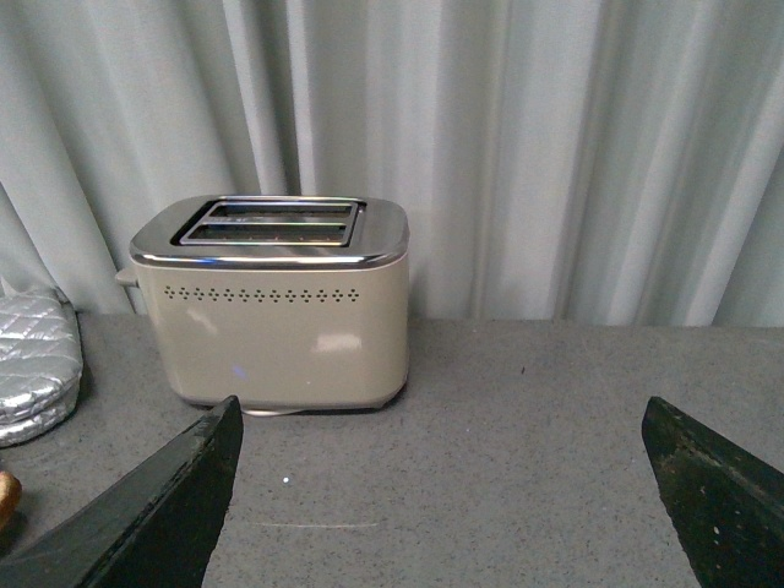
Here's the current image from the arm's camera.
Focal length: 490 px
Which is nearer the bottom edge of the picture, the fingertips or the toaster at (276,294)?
The fingertips.
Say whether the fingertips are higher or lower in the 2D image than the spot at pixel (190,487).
Higher.
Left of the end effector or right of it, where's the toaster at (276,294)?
Left.
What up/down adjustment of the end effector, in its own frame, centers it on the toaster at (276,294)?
Down by 5.3 inches.
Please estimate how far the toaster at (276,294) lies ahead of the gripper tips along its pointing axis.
11.3 inches.
